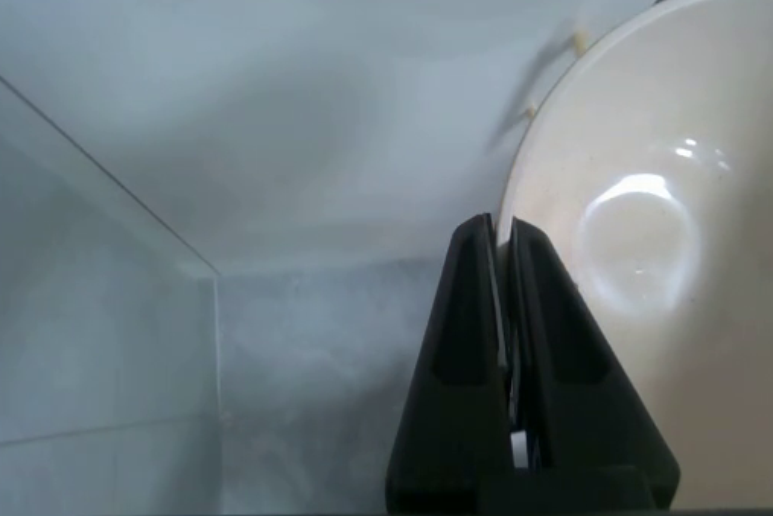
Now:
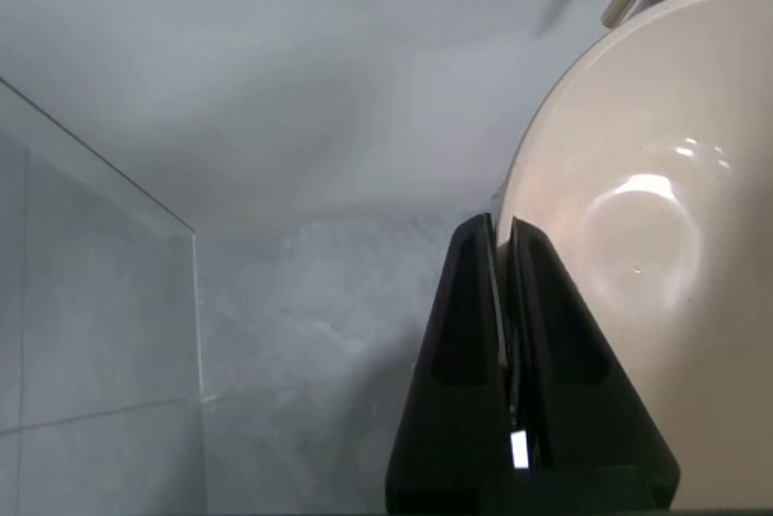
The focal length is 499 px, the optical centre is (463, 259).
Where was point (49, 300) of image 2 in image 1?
[120, 337]
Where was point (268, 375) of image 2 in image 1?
[276, 396]
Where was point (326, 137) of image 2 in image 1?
[335, 207]
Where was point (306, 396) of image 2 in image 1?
[309, 415]
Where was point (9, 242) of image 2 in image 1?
[98, 294]
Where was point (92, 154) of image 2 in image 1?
[153, 222]
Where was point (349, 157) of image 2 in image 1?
[352, 219]
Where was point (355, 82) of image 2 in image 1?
[360, 173]
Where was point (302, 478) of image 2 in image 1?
[304, 488]
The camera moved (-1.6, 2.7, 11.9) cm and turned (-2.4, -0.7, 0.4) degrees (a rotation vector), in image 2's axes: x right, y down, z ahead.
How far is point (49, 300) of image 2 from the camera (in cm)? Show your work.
Match in image 1: (120, 337)
Lens distortion: small
Corrected for the turn = (120, 337) rotated by (2.4, 0.7, -0.4) degrees = (131, 317)
Shift in x = 131 - 49 = 82 px
Pixels from centre = 131 - 463 = -332 px
Depth = (focal length × move right - pixels from centre × move ahead) / shift = (499 × (-1.6) - (-332) × 11.9) / 82 = (-798.4 - (-3950.8)) / 82 = 3152.4 / 82 = 38.4 cm
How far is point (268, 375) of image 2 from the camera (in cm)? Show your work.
Match in image 1: (276, 396)
Lens distortion: small
Corrected for the turn = (276, 396) rotated by (2.4, 0.7, -0.4) degrees = (286, 374)
Shift in x = 286 - 268 = 18 px
Pixels from centre = 286 - 463 = -177 px
Depth = (focal length × move right - pixels from centre × move ahead) / shift = (499 × (-1.6) - (-177) × 11.9) / 18 = (-798.4 - (-2106.3)) / 18 = 1307.9 / 18 = 72.7 cm
